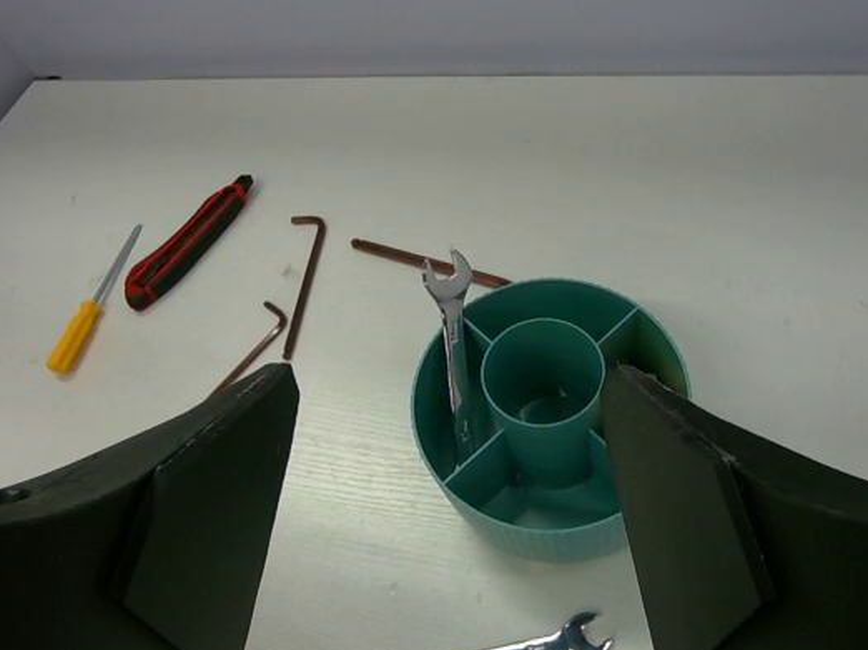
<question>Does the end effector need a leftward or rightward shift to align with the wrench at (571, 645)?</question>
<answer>Right.</answer>
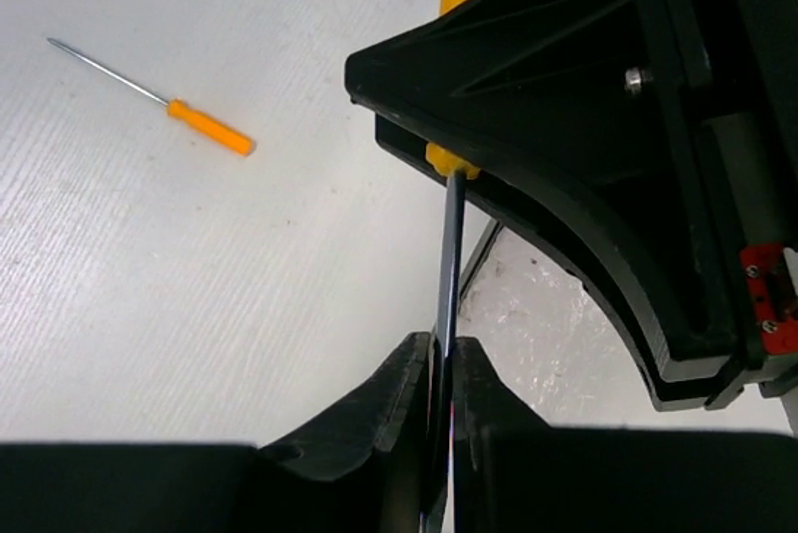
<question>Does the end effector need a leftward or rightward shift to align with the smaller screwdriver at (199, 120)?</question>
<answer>Left.</answer>
